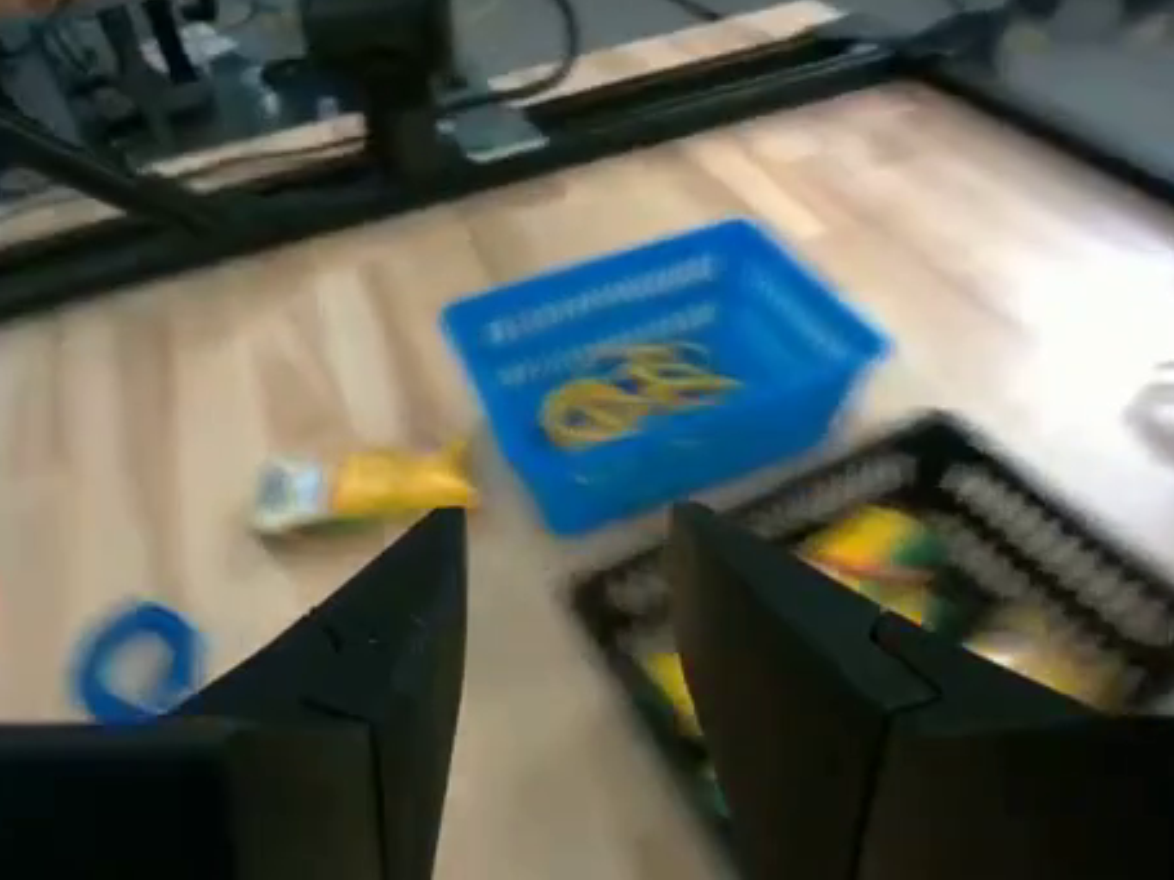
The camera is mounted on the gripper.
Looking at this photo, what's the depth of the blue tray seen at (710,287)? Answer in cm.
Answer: 40.9
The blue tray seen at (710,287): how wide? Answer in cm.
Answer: 15.7
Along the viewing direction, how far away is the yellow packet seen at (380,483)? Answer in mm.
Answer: 355
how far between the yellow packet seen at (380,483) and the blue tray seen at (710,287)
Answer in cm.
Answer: 18.5
